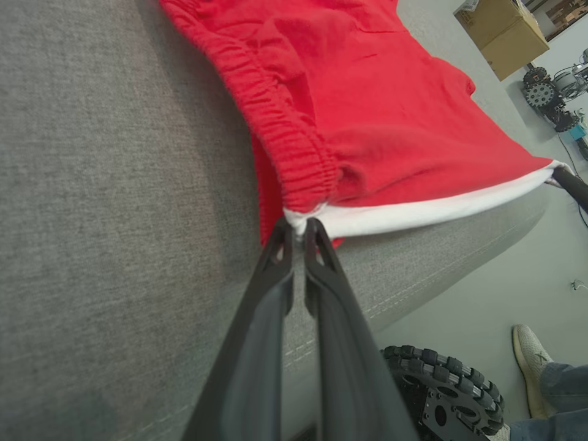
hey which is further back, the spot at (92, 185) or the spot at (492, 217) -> the spot at (492, 217)
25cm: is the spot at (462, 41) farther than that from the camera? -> yes
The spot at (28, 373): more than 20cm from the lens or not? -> no
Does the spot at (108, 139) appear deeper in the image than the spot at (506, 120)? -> no
